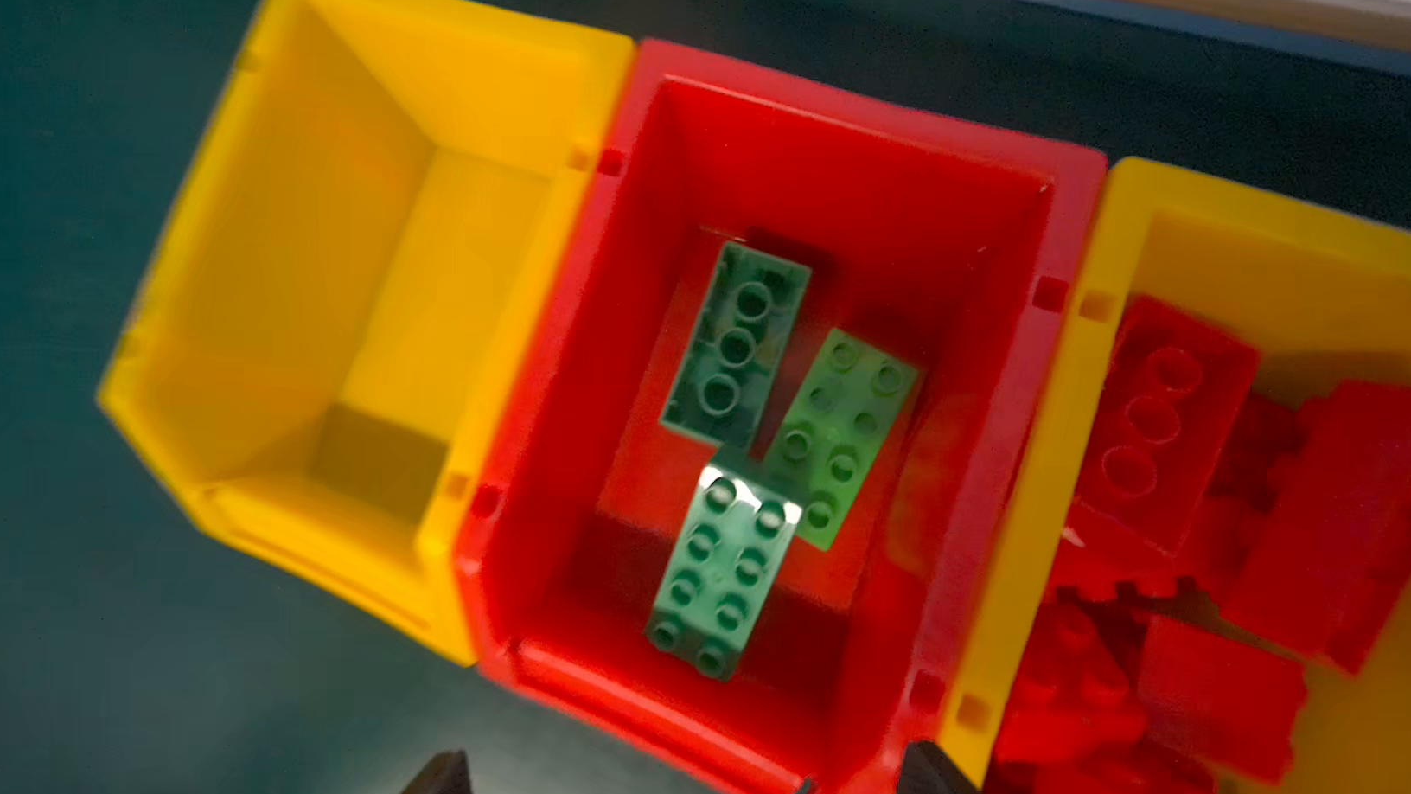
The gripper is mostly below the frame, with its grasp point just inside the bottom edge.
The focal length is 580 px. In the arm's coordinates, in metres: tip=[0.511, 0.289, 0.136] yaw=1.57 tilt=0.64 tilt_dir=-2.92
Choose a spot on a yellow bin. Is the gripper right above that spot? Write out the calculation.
Yellow bin: pixel (1267, 230)
Where the gripper would land: (702, 670)
Gap right in the picture ≈ 0.127 m
Gap up in the picture ≈ 0.096 m
Picture right, in the arm's axes = (cos(yaw), sin(yaw)) = (cos(1.57), sin(1.57)) = (0.001, 1.000)
Picture up, in the arm's axes = (-sin(yaw), cos(yaw)) = (-1.000, 0.001)
Move = gap right × picture right + gap up × picture up = 0.127 × (0.001, 1.000) + 0.096 × (-1.000, 0.001) = (-0.096, 0.127) m
Goal = tip + move = (0.511, 0.289) + (-0.096, 0.127) = (0.415, 0.416) m
Length of the move = √((-0.096)² + 0.127²) = 0.159 m
Lined up (within 0.02 m)? 0.159 ≥ 0.02, so no
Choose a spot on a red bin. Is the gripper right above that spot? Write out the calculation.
Red bin: pixel (638, 716)
Where the gripper would land: (702, 670)
Gap right in the picture ≈ -0.017 m
Gap up in the picture ≈ -0.010 m
Picture right, in the arm's axes = (cos(yaw), sin(yaw)) = (cos(1.57), sin(1.57)) = (0.001, 1.000)
Picture up, in the arm's axes = (-sin(yaw), cos(yaw)) = (-1.000, 0.001)
Move = gap right × picture right + gap up × picture up = -0.017 × (0.001, 1.000) + (-0.010) × (-1.000, 0.001) = (0.010, -0.017) m
Goal = tip + move = (0.511, 0.289) + (0.010, -0.017) = (0.521, 0.272) m
Length of the move = √(0.010² + (-0.017)²) = 0.01972 m
Lined up (within 0.02 m)? 0.01972 < 0.02, so yes
